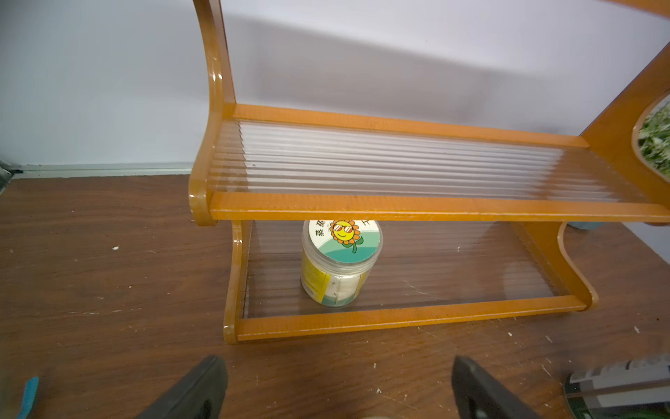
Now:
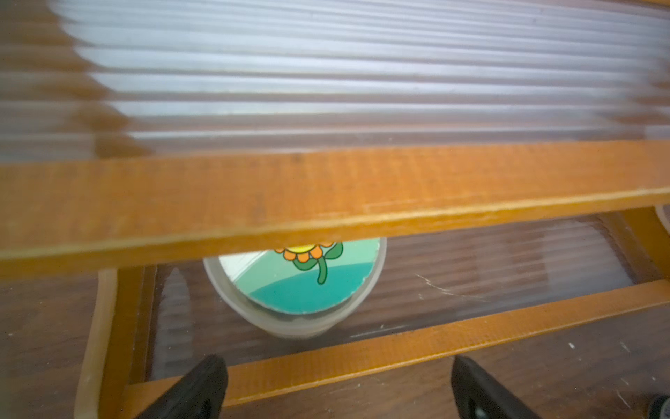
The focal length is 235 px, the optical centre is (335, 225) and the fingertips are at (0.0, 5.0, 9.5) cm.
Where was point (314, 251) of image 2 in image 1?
[351, 240]
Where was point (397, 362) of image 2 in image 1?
[391, 322]
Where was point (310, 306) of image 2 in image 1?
[349, 260]
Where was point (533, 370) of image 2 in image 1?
[482, 346]
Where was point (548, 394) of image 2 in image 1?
[492, 361]
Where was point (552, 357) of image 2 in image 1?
[496, 339]
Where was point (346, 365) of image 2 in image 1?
[360, 320]
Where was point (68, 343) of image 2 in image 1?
[200, 301]
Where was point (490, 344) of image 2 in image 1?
[449, 319]
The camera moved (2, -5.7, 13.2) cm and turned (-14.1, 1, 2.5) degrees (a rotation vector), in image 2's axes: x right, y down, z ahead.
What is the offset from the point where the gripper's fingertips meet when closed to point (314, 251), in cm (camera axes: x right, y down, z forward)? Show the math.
Same point in image 1: (351, 240)
Lens distortion: small
Without the rotation = (351, 240) rotated by (14.1, -1, -2.5) degrees = (346, 181)
Disparity in y = 181 − 251 = -70 px
Pixels from centre = 181 − 225 = -44 px
Depth = (focal length × move down − pixels from centre × move ahead) ÷ disparity = (235 × (-5.7) − (-44) × 13.2) ÷ (-70) = (-1339.5 − (-580.8)) ÷ (-70) = -758.7 ÷ (-70) = 10.8 cm
Right of the camera = (x − centre x) × depth ÷ focal length = (314 − 335) × 10.8 ÷ 235 = -1.0 cm
Down from the camera = (y − centre y) × depth ÷ focal length = (251 − 225) × 10.8 ÷ 235 = 1.2 cm
Offset = (right, down, depth) − fingertips = (-1.0, 1.2, 10.8) − (0.0, 5.0, 9.5) = (-1.0, -3.8, 1.3) cm
Between the fingers? no
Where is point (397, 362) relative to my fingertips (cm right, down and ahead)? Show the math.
Same point in image 1: (391, 322)
Lens distortion: small
Without the rotation = (391, 322) rotated by (14.1, -1, -2.5) degrees = (386, 257)
Disparity in y = 257 − 362 = -105 px
Pixels from centre = 257 − 225 = 32 px
Depth = (focal length × move down − pixels from centre × move ahead) ÷ disparity = (235 × (-5.7) − 32 × 13.2) ÷ (-105) = (-1339.5 − 422.4) ÷ (-105) = -1761.9 ÷ (-105) = 16.8 cm
Right of the camera ≈ 4.4 cm
Down from the camera ≈ 9.1 cm
Offset = (right, down, depth) − fingertips = (4.4, 9.1, 16.8) − (0.0, 5.0, 9.5) = (4.4, 4.1, 7.3) cm
Between the fingers? no
